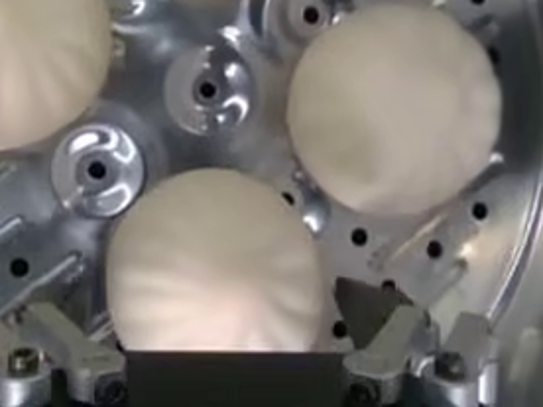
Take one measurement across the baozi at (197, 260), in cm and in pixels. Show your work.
True size ~ 7.0 cm
Opposite edges: (107, 260), (319, 260)
Size in the image = 319 - 107 = 212 px
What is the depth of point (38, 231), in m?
0.233
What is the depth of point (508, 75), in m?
0.254
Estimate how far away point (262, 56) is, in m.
0.248
